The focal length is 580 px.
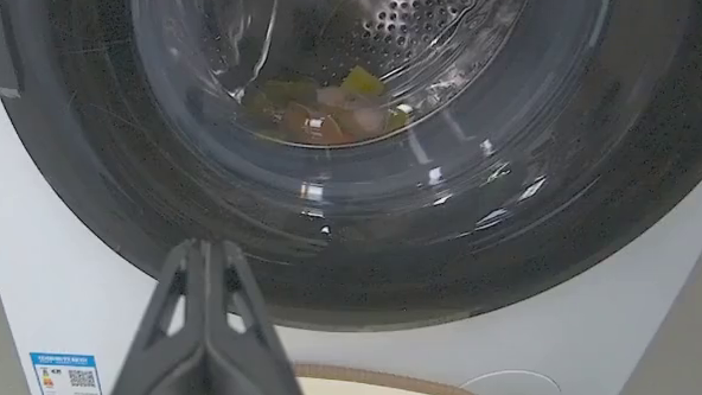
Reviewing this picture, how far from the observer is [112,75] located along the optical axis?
1.280ft

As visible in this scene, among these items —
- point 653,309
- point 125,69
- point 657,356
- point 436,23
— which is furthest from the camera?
point 657,356

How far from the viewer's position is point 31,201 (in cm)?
44.3

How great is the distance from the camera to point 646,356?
0.860 m

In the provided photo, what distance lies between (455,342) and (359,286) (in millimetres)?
152

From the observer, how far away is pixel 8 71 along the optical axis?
1.145 ft

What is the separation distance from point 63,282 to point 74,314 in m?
0.042

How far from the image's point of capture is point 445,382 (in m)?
0.610

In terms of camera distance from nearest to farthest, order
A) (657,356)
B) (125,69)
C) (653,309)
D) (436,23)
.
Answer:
1. (125,69)
2. (436,23)
3. (653,309)
4. (657,356)

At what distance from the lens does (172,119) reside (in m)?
0.434

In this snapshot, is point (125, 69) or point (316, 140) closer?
point (125, 69)

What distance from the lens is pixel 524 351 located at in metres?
0.595

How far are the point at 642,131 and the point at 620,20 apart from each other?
74mm

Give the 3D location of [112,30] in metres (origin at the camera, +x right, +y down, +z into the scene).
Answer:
(-0.164, -0.117, 0.382)

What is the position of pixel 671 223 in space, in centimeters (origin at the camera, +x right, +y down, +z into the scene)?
(24.9, 2.2, 52.5)

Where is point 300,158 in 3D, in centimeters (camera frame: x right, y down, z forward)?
(-4.3, -3.2, 49.4)

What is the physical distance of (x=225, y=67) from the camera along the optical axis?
445mm

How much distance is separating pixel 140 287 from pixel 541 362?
390 mm

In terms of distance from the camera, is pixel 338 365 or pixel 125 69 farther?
pixel 338 365

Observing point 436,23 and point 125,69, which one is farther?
point 436,23

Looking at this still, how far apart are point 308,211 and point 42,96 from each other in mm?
223

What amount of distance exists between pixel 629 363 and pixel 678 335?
33.4cm

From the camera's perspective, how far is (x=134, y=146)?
0.411 metres
